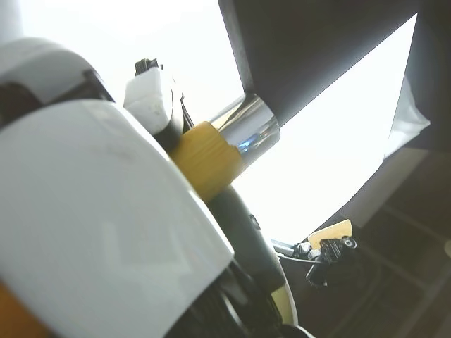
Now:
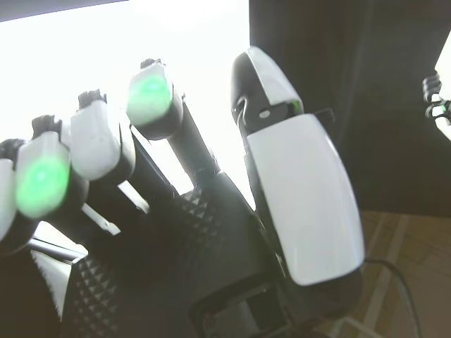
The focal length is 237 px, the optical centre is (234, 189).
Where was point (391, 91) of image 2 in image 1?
out of view
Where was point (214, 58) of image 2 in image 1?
out of view
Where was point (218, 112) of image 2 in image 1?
[370, 57]
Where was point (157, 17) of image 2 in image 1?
out of view
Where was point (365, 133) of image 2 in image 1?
out of view
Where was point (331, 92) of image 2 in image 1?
out of view
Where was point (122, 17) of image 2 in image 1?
out of view
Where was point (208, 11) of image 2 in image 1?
out of view
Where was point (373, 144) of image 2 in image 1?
out of view
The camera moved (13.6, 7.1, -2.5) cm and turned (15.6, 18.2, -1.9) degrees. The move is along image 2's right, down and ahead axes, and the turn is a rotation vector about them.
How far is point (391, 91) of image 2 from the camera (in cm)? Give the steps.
In image 1: out of view, so can't triangulate
Depth: about 70.6 cm
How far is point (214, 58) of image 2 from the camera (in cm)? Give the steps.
In image 1: out of view, so can't triangulate
Depth: about 44.8 cm
